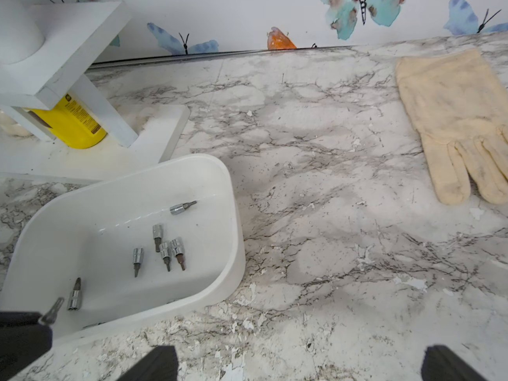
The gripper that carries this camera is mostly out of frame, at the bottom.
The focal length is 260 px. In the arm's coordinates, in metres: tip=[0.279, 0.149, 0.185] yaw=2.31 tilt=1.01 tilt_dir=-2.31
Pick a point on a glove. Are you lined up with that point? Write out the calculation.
Glove: at (464, 123)
Spot straight below the gripper: (321, 374)
Gap right in the image ≈ 0.197 m
Gap up in the image ≈ 0.260 m
Image right, in the arm's axes = (cos(yaw), sin(yaw)) = (cos(2.31), sin(2.31)) = (-0.674, 0.739)
Image up, in the arm's axes = (-sin(yaw), cos(yaw)) = (-0.739, -0.674)
Move = gap right × image right + gap up × image up = 0.197 × (-0.674, 0.739) + 0.260 × (-0.739, -0.674) = (-0.325, -0.030) m
New position = tip + move = (0.279, 0.149) + (-0.325, -0.030) = (-0.046, 0.119) m
Distance to move = √((-0.325)² + (-0.030)²) = 0.326 m
Lined up (within 0.02 m)? 0.326 ≥ 0.02, so no
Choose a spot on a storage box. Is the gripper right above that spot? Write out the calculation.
Storage box: at (99, 240)
Spot straight below the gripper: (321, 374)
Gap right in the image ≈ -0.285 m
Gap up in the image ≈ 0.143 m
Image right, in the arm's axes = (cos(yaw), sin(yaw)) = (cos(2.31), sin(2.31)) = (-0.674, 0.739)
Image up, in the arm's axes = (-sin(yaw), cos(yaw)) = (-0.739, -0.674)
Move = gap right × image right + gap up × image up = -0.285 × (-0.674, 0.739) + 0.143 × (-0.739, -0.674) = (0.086, -0.307) m
New position = tip + move = (0.279, 0.149) + (0.086, -0.307) = (0.365, -0.158) m
Distance to move = √(0.086² + (-0.307)²) = 0.319 m
Lined up (within 0.02 m)? 0.319 ≥ 0.02, so no
